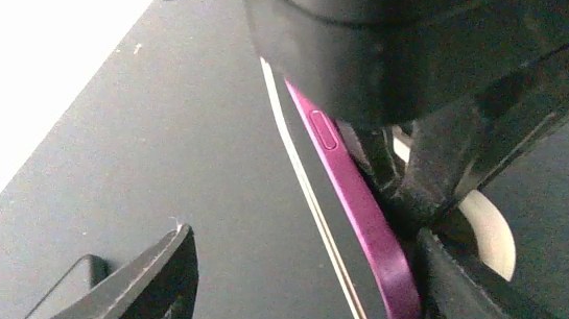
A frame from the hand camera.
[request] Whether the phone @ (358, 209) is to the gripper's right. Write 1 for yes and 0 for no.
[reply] 1
